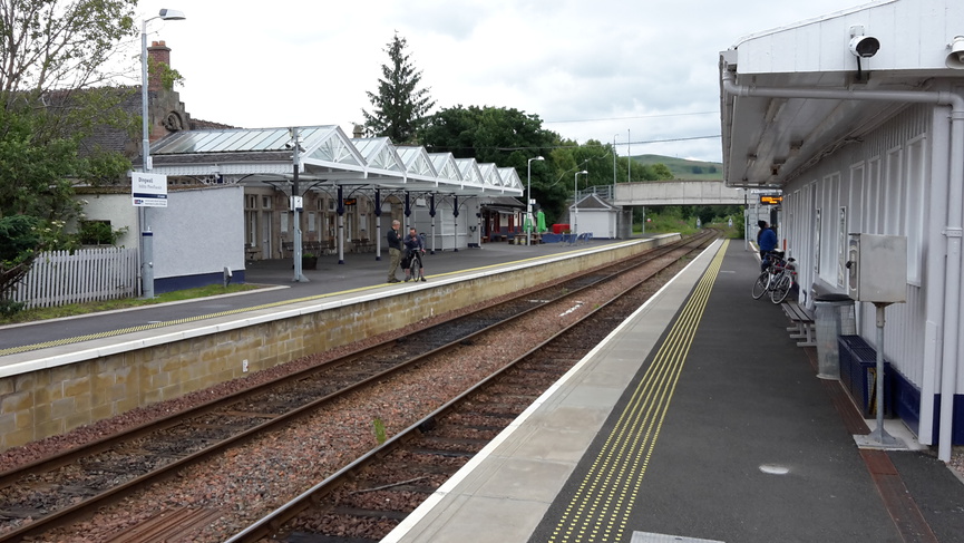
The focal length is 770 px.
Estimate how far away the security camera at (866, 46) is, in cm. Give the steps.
Edges: (849, 46), (880, 46)
Actual size ≈ 25.8 cm
Size in pixels = 880 - 849 = 31 px
Depth = focal length × actual size / size in pixels = 770 × 25.8 / 31 = 640.8 cm
